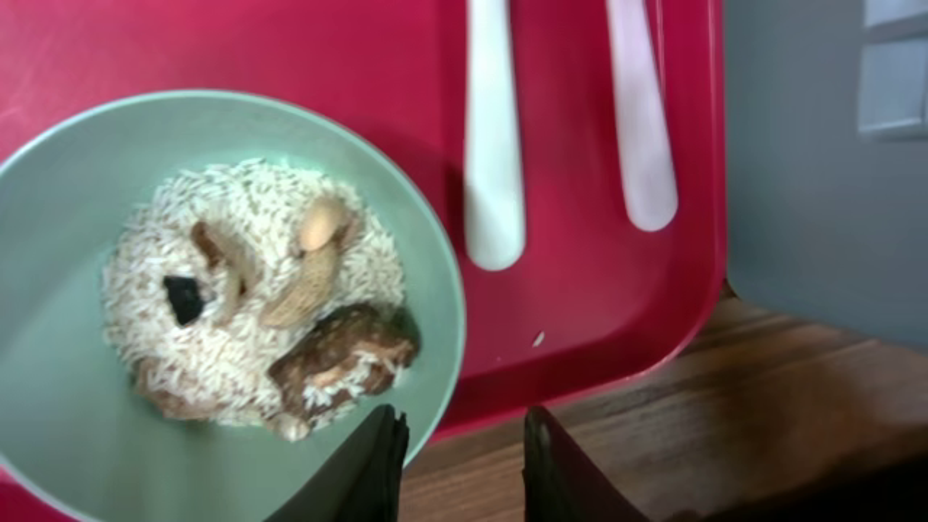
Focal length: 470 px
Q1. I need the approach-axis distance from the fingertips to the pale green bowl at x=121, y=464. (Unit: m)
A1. Something like 0.022 metres.

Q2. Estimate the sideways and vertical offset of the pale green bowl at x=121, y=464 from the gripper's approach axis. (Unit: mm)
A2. Move 97 millimetres to the left and 37 millimetres down.

